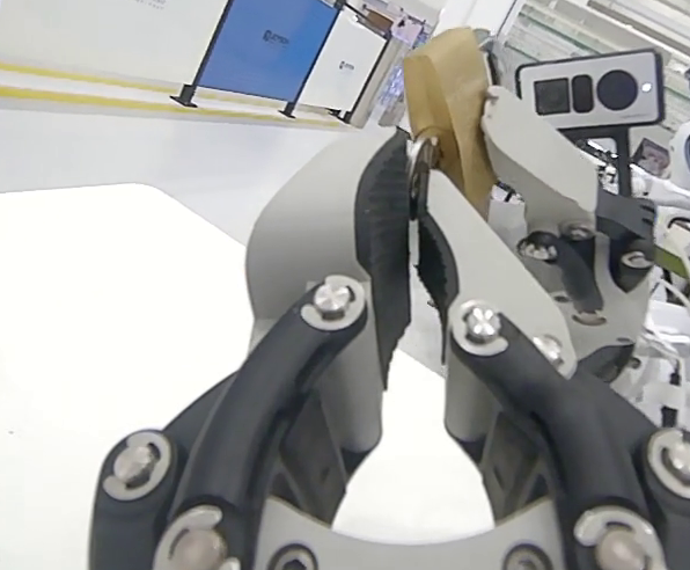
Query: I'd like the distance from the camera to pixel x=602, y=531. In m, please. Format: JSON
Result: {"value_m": 0.072}
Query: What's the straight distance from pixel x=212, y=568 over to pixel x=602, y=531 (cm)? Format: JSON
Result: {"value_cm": 4.9}
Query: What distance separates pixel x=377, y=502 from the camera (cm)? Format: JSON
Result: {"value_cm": 46.4}
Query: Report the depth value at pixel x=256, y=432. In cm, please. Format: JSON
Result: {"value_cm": 8.8}
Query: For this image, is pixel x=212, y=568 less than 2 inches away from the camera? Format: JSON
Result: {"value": false}
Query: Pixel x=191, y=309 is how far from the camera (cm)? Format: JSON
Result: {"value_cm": 56.6}
